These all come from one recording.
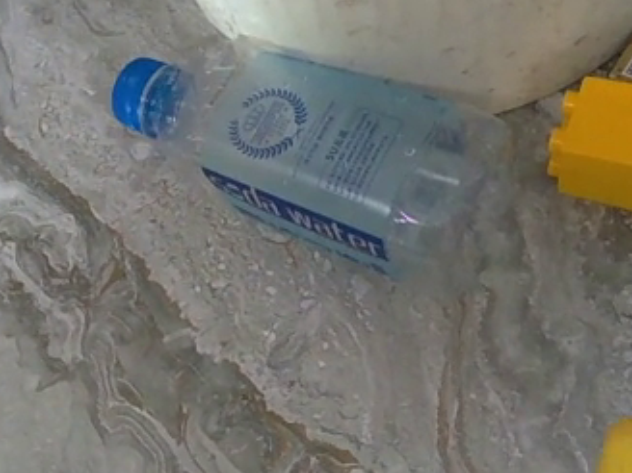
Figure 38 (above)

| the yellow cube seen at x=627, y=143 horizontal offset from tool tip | 13.3 cm right. |
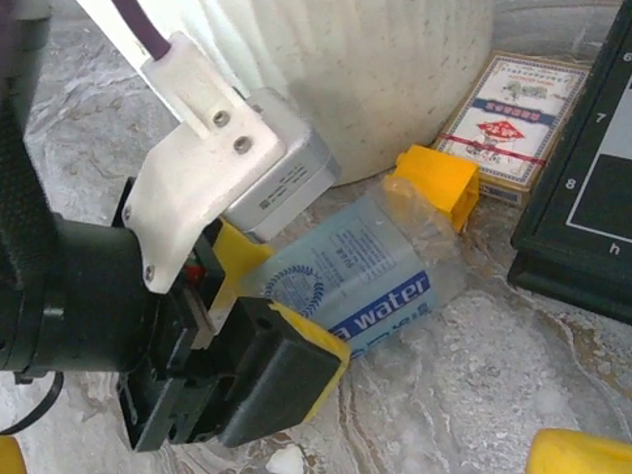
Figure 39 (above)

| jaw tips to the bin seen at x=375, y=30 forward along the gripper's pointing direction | 16.2 cm. |
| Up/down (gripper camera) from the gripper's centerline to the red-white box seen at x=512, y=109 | Up. |
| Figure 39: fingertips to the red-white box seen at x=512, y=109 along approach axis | 22.4 cm. |
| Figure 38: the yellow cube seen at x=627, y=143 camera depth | 24.5 cm. |
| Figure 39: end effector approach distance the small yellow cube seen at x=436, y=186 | 18.6 cm. |
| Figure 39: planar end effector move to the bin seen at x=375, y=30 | 4.2 cm right, 7.0 cm up. |
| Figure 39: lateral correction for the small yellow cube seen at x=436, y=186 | Right. |
